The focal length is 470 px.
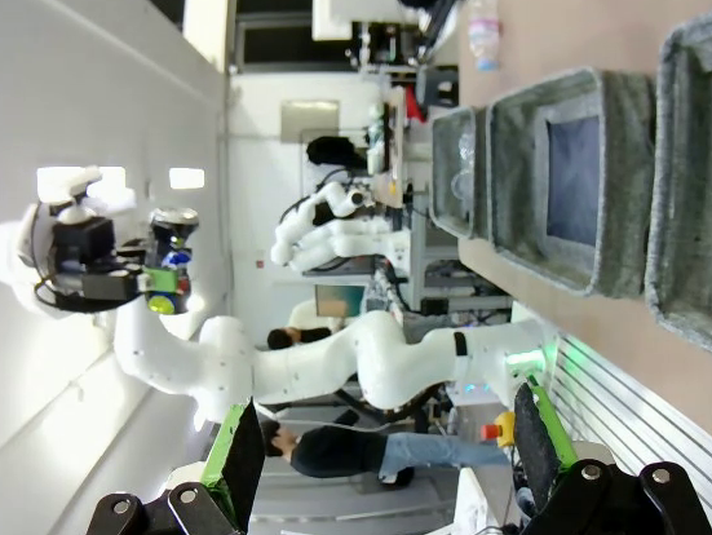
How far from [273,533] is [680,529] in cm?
355.4

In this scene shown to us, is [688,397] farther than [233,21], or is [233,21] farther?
[233,21]

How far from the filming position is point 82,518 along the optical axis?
1.964 meters

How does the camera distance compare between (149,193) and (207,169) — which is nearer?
(149,193)

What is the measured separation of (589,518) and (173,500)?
0.085 m

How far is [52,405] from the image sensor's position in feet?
6.376

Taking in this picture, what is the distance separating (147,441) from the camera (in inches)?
119.42

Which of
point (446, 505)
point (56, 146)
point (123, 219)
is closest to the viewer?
point (56, 146)

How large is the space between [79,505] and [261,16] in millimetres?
5518

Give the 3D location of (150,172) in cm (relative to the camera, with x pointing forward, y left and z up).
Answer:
(349.4, 164.0, 76.2)

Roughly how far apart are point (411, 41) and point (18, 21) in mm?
3598

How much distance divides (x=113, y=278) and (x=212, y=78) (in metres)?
5.354

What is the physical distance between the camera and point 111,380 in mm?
2617

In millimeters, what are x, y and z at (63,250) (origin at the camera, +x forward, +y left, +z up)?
(486, 345, 23)

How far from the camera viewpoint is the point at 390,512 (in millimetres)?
3272

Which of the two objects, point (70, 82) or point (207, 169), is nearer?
point (70, 82)

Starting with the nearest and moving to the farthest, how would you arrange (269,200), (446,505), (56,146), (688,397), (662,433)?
(688,397)
(662,433)
(56,146)
(446,505)
(269,200)

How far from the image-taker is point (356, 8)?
4.285 metres

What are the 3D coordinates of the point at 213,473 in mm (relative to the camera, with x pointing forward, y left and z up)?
(96, 32, -46)

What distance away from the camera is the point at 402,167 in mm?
2245

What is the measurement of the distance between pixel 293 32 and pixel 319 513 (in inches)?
209.22

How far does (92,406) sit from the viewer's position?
2.328m

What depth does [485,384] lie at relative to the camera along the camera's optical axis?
995mm
